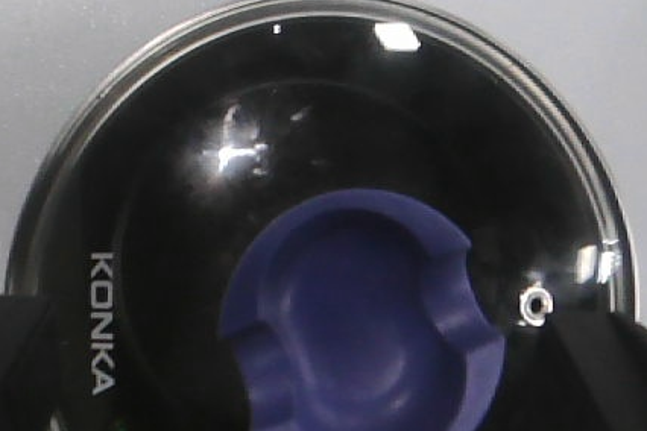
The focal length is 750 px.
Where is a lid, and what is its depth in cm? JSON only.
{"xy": [166, 198], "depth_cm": 26.2}
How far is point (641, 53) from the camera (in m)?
0.31
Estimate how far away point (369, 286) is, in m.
0.16
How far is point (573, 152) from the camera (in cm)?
21.1
